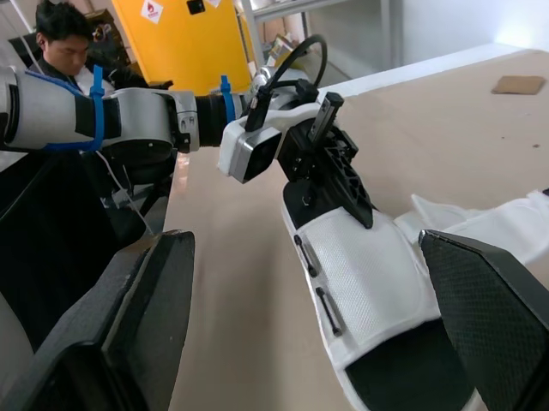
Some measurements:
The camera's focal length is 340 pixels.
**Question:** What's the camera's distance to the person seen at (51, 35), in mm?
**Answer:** 1070

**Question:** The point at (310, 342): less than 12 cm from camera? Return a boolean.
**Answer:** False

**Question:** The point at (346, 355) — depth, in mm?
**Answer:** 202

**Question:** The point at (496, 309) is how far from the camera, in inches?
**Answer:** 3

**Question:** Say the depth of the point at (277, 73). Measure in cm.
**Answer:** 25

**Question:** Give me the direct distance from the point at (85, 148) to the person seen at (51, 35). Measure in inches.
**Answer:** 41

